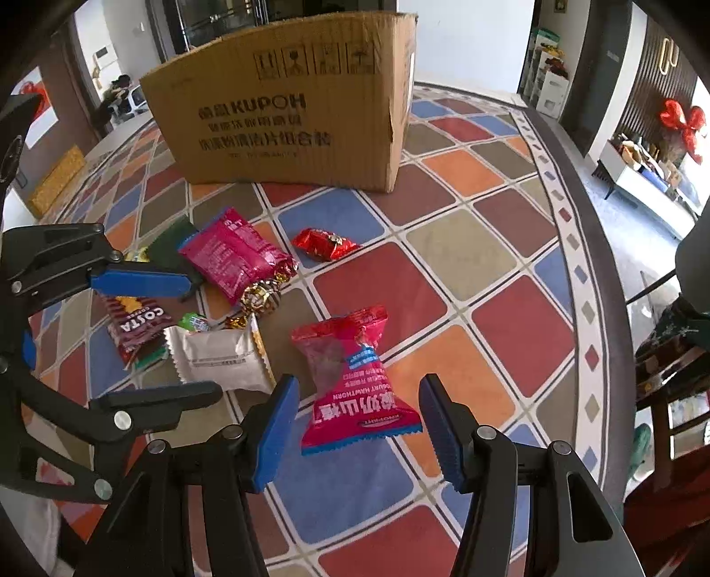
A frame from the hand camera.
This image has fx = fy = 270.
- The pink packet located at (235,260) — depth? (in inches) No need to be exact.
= 7
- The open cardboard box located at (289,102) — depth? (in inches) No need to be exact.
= 6
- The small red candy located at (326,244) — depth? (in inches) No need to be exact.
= 7
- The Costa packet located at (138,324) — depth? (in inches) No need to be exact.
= 6
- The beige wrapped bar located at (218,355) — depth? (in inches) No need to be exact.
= 5
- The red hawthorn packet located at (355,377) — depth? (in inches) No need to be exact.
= 5
